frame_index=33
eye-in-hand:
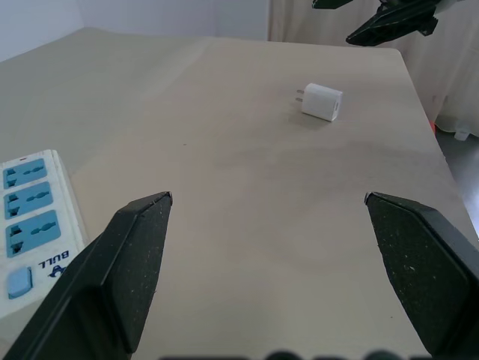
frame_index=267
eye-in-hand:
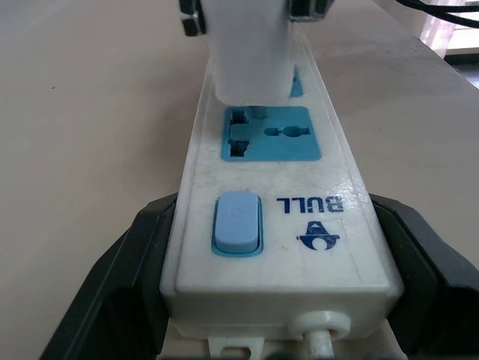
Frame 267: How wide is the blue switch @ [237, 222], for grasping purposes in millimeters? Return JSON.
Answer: {"estimate_mm": 12}
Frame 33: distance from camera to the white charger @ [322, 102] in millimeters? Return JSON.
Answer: {"estimate_mm": 382}
